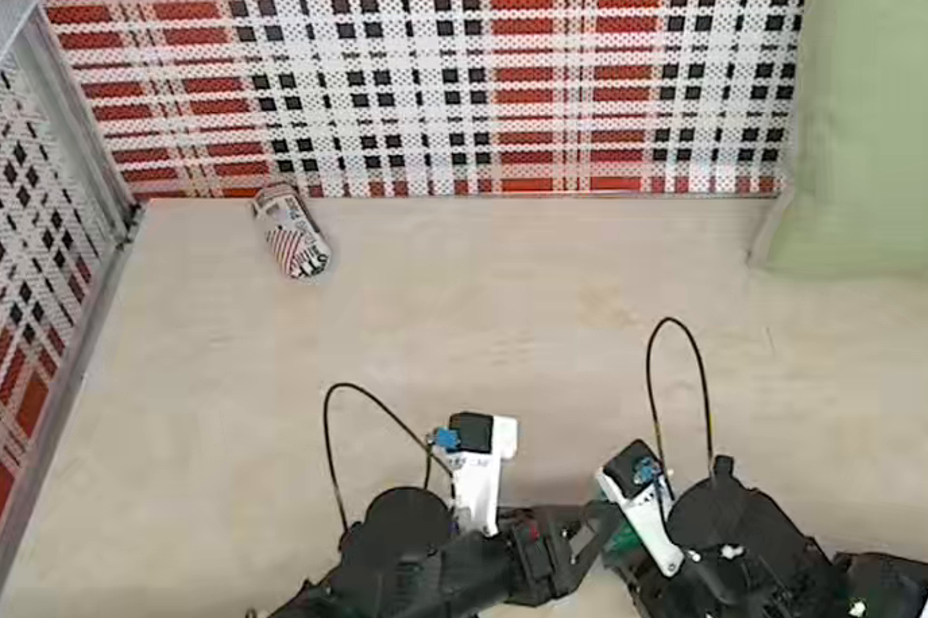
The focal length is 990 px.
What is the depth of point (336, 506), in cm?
63.4
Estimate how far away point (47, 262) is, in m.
1.138
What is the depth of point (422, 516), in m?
0.646
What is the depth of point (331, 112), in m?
1.188
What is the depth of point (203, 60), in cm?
112.0
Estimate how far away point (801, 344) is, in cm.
110.1
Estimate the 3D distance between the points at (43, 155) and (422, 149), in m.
0.433
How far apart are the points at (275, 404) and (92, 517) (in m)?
0.208
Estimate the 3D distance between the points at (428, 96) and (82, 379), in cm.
50.7
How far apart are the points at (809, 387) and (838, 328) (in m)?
0.092
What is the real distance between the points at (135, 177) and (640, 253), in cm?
63.7
